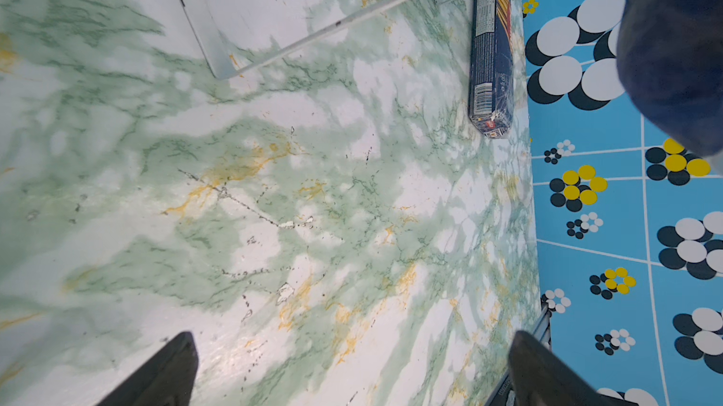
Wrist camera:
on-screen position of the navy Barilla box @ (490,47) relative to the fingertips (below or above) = above
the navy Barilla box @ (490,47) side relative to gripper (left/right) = right
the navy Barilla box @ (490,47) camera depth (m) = 0.414
